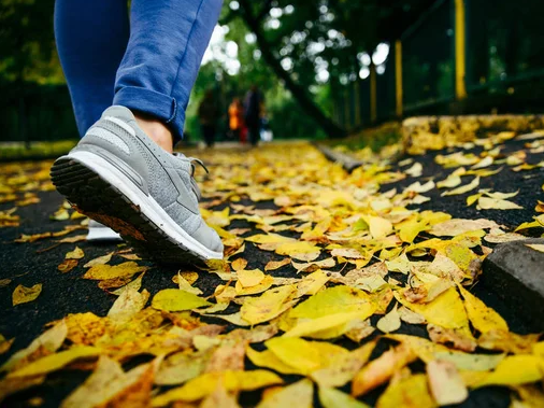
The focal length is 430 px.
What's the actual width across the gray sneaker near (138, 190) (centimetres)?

11.3 centimetres

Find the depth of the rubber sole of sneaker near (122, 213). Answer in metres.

0.500 metres

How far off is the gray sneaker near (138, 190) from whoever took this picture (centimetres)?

51.2 centimetres

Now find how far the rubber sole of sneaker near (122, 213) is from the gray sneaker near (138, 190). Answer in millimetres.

33 millimetres

